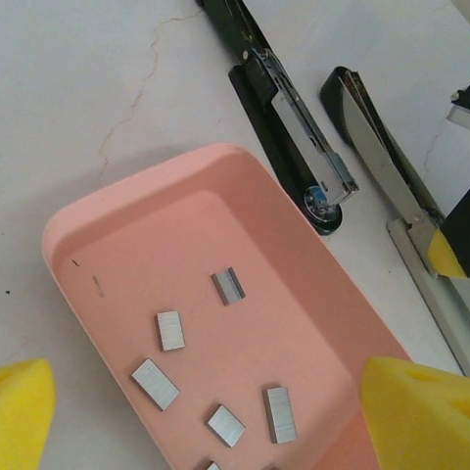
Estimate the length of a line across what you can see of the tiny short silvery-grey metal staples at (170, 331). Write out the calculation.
Physical size ≈ 2.0 cm
Endpoints: (167, 311), (173, 349)
Size in the image = √((173 - 167)² + (349 - 311)²) = 38 px
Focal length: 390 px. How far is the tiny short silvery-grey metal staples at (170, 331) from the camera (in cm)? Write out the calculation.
Distance = focal length · physical size / size in the image = 390 · 2.0 / 38 = 20.5 cm
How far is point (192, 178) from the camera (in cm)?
23.0
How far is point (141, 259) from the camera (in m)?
0.22
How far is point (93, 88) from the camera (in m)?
0.26
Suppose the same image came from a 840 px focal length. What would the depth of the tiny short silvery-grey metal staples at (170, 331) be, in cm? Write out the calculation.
Distance = focal length · physical size / size in the image = 840 · 2.0 / 38 = 44.2 cm
